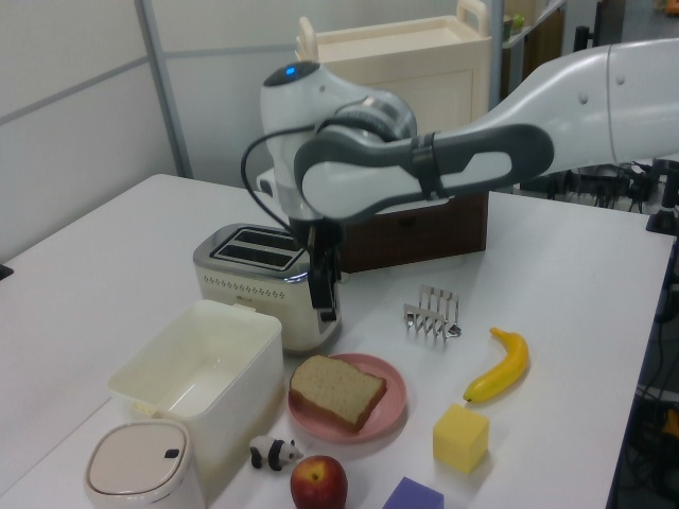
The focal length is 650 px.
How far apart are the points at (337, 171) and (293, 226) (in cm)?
21.1
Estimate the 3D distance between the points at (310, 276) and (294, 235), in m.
0.058
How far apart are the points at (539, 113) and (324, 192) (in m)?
0.216
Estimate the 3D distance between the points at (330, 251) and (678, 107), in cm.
45.8
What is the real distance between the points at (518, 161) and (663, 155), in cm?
13.4
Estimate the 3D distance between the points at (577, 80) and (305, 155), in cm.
26.5
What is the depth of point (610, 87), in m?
0.565
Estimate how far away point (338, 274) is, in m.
0.963
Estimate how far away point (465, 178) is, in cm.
61.2
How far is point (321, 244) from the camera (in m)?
0.832
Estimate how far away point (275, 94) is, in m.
0.710
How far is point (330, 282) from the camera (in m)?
0.867
